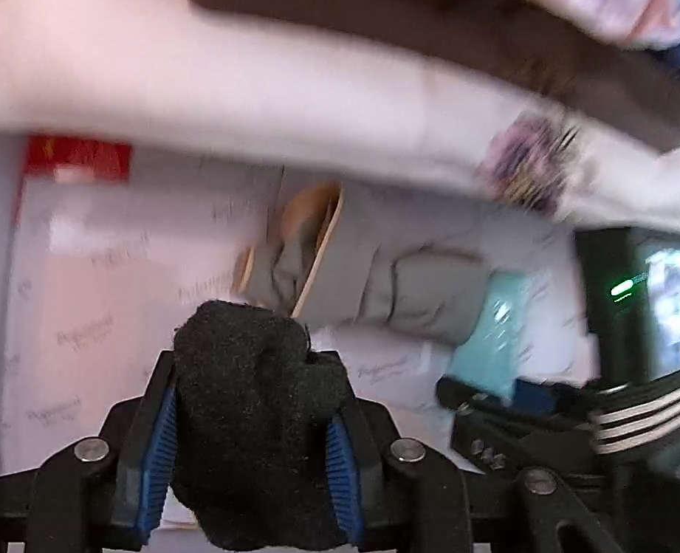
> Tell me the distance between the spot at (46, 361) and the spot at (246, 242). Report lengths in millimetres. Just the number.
132
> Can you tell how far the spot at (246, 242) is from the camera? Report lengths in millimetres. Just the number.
252
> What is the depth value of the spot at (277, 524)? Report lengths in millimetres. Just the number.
93
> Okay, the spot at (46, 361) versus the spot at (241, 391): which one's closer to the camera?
spot at (241, 391)
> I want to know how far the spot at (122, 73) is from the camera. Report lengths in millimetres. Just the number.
130
